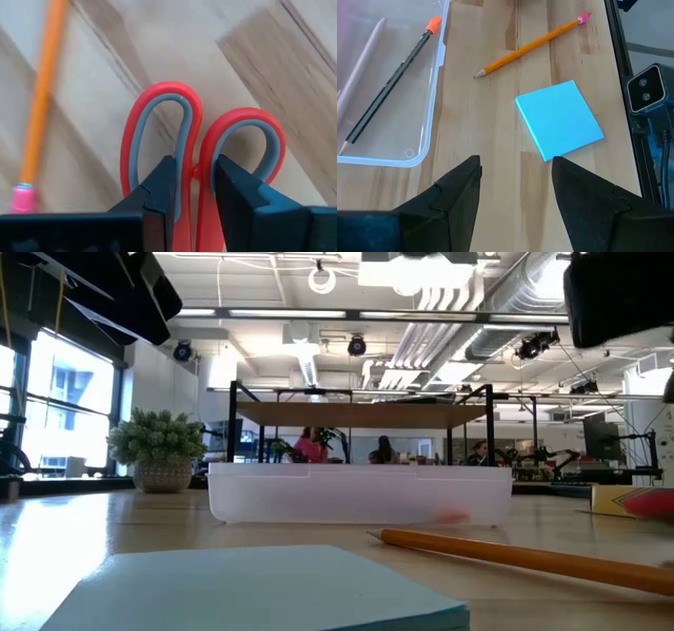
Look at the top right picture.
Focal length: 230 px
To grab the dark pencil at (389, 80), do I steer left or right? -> Left.
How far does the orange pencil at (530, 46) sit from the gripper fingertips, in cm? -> About 20.3 cm.
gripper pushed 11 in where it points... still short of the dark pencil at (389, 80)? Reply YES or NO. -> NO.
